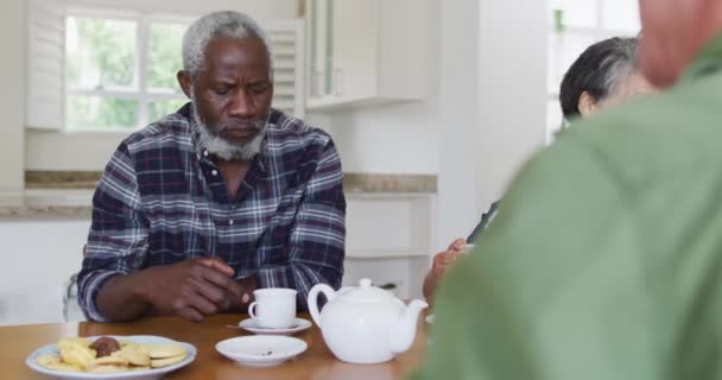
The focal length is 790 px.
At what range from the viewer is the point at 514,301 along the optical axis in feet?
0.97

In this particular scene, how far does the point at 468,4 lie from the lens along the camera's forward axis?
3322mm

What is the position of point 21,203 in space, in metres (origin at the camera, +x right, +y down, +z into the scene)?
(-1.07, 0.04, 2.49)

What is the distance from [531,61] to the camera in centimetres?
371

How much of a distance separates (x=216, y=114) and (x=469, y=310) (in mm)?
1646

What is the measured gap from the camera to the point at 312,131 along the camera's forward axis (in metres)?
1.99

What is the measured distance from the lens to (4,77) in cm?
453

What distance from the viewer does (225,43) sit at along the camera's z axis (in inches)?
72.4

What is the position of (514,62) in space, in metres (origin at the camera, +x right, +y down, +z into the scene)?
(0.71, -0.59, 3.63)

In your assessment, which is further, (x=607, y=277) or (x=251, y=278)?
(x=251, y=278)

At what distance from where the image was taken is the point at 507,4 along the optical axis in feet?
11.8

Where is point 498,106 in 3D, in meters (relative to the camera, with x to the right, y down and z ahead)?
(0.62, -0.38, 3.58)

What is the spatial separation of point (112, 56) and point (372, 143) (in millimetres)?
1953

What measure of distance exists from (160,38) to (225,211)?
11.9 feet

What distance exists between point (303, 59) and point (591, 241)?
4.70 metres

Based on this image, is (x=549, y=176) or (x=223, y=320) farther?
(x=223, y=320)

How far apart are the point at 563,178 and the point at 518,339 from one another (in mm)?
63

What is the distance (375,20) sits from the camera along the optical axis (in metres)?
3.50

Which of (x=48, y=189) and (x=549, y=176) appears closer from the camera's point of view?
(x=549, y=176)

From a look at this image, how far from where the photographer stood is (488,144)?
357 cm

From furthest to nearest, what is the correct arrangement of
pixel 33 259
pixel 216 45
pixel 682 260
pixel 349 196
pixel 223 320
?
pixel 349 196 > pixel 33 259 > pixel 216 45 > pixel 223 320 > pixel 682 260

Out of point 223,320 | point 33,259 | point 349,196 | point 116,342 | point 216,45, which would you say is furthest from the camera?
point 349,196

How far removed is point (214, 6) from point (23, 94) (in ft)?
4.36
